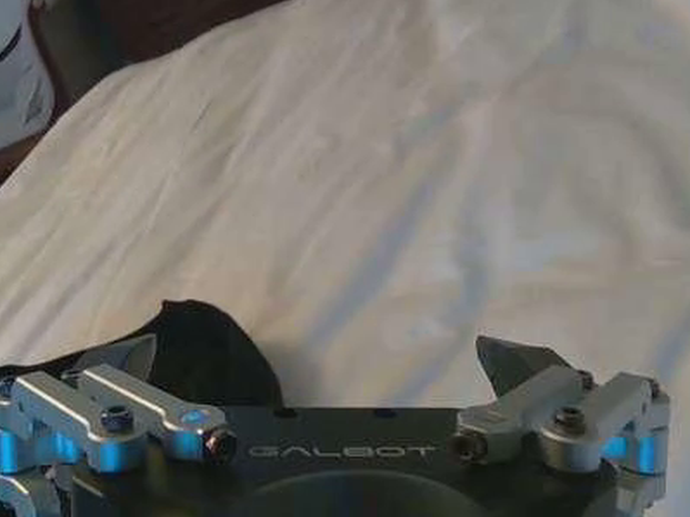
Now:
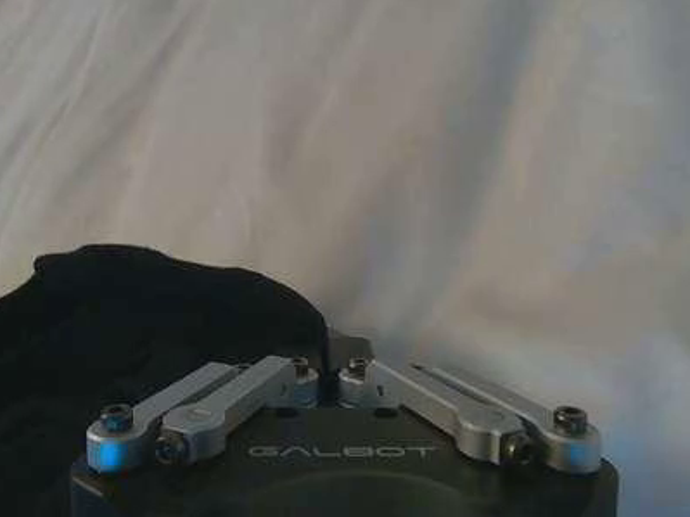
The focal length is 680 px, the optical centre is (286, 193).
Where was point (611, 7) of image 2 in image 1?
[445, 229]
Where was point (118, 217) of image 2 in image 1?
hidden
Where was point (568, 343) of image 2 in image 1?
[387, 376]
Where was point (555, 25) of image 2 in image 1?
[420, 234]
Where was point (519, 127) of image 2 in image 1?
[392, 282]
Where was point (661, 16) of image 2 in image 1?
[463, 238]
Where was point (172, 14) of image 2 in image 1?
[217, 186]
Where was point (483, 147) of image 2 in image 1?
[374, 290]
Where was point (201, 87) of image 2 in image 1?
[233, 238]
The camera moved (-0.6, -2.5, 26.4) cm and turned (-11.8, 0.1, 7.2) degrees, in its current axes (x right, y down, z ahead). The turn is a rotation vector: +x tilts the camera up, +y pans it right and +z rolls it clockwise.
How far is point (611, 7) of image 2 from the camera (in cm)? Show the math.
In image 1: (445, 229)
Lens distortion: small
With the camera's turn undone = (445, 229) rotated by (11.8, -0.1, -7.2) degrees = (440, 68)
Shift in x = 440 − 611 = -171 px
Pixels from centre = 440 − 286 = 154 px
Depth = (focal length × move right − pixels from centre × move ahead) / shift = (680 × (-0.6) − 154 × 26.4) / (-171) = (-408 − 4065.6) / (-171) = -4473.6 / (-171) = 26.2 cm
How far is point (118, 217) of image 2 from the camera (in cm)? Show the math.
In image 1: hidden, so can't triangulate
Depth ≈ 35.7 cm
